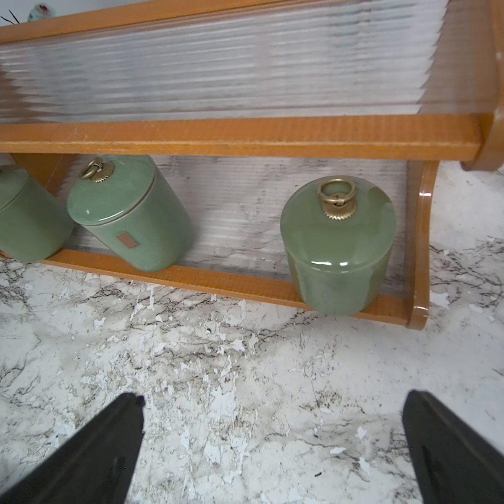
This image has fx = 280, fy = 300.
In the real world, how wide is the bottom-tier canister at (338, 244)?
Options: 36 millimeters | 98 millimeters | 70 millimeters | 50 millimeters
70 millimeters
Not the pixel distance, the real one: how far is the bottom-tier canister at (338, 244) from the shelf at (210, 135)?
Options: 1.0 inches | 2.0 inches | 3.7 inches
3.7 inches
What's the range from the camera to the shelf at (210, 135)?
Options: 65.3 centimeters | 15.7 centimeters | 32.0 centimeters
15.7 centimeters
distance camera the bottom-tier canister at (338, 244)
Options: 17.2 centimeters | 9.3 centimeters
17.2 centimeters
